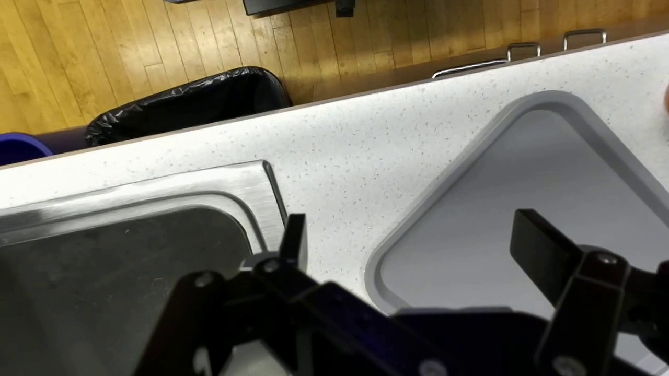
Q1. distance from camera to point (297, 66)?
A1. ~121.4 cm

Q2. Point (331, 145) is how far from point (269, 290)?
A2. ~29.9 cm

Q3. Find which of point (331, 145) and point (474, 39) lies farther from the camera.
A3. point (474, 39)

Q4. how far away is point (151, 298) from point (630, 303)
A4. ~62.1 cm

Q5. What depth does the camera see point (630, 303) at?
A5. ~11.2 cm

Q6. What's the range from the camera to point (269, 290)?
A6. ~10.5 cm

